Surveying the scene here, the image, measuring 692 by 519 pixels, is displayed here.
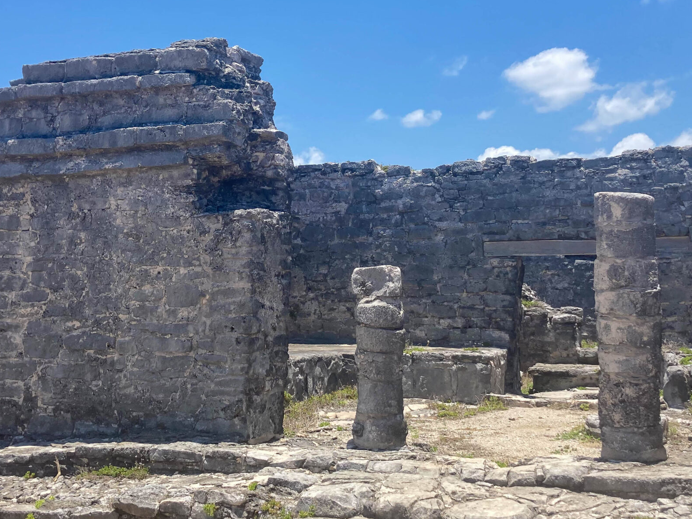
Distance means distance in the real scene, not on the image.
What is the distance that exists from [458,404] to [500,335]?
8.69 feet

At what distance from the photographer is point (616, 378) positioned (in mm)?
6670

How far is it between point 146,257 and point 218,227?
0.85 meters

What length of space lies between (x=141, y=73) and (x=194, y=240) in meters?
1.98

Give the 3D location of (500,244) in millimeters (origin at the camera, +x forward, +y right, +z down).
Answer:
(14855, 3080, -305)

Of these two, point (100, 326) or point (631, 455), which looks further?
point (100, 326)

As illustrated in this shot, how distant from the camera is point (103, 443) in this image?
23.7 feet

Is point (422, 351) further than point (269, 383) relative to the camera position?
Yes

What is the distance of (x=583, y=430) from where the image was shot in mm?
9152

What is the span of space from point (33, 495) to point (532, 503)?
4.35 meters

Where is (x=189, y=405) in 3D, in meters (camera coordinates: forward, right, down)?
(7.37, -1.56, 1.45)

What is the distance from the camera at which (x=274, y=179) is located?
8451mm

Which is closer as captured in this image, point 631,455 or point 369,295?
point 631,455

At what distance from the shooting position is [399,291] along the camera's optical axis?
7758 millimetres

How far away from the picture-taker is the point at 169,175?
25.1ft

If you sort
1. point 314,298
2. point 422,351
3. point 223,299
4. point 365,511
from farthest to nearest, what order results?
point 314,298 → point 422,351 → point 223,299 → point 365,511

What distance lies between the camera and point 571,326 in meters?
15.2

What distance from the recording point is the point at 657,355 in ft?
22.1

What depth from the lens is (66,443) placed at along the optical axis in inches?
294

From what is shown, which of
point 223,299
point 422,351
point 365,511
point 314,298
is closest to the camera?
point 365,511

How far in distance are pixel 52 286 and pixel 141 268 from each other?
41.9 inches

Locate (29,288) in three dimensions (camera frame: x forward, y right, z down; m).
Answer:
(7.93, -3.42, 0.31)

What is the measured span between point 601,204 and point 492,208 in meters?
7.90
